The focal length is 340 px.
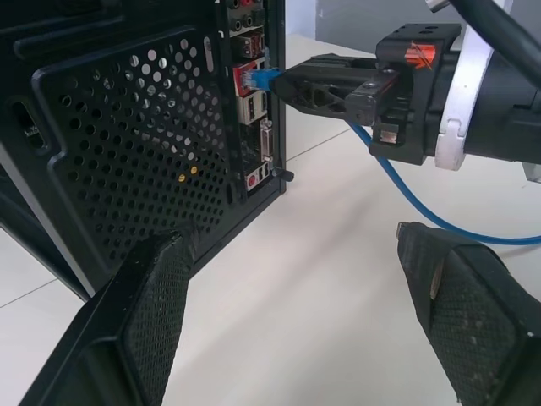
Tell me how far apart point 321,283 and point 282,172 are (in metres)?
0.11

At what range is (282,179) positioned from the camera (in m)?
0.31

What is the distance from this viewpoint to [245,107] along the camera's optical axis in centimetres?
23.5

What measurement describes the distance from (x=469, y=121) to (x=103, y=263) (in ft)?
0.62

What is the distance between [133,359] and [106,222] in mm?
128

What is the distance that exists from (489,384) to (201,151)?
18.7 centimetres

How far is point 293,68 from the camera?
0.19 meters

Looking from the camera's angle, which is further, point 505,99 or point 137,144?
point 137,144

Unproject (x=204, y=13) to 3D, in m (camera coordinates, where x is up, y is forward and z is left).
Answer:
(0.104, 0.179, 0.036)

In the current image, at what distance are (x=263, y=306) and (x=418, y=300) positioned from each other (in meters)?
0.15

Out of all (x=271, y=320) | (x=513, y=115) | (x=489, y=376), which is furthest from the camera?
(x=271, y=320)

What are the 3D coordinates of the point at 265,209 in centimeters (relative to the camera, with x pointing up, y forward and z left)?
(-0.4, 30.5, 0.5)

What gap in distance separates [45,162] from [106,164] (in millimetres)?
29

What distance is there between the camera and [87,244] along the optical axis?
6.52 inches

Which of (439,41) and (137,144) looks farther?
(137,144)

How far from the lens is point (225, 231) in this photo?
266 millimetres

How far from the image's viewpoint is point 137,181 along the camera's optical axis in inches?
7.09

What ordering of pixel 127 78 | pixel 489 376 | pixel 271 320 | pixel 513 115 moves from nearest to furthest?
pixel 489 376 < pixel 513 115 < pixel 127 78 < pixel 271 320

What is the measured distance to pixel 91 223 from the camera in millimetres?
164

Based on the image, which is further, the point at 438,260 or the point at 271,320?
the point at 271,320

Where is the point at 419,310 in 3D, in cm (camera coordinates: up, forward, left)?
(-2.8, 8.7, -3.9)

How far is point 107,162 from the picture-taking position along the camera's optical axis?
16.1 centimetres

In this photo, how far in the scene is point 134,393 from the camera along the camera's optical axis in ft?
0.20
